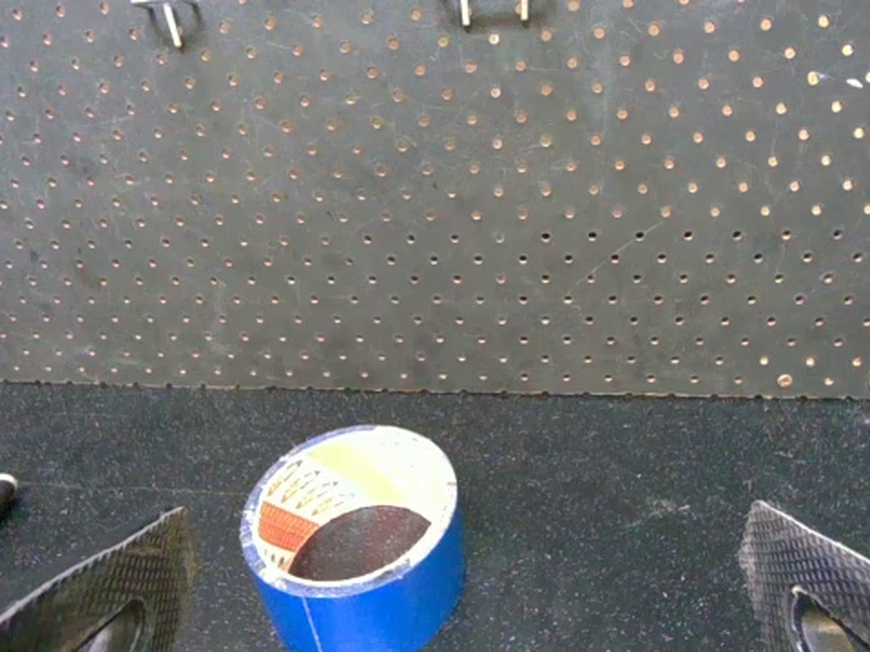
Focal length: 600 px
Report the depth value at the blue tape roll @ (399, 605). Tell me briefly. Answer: About 8.3 inches from the camera.
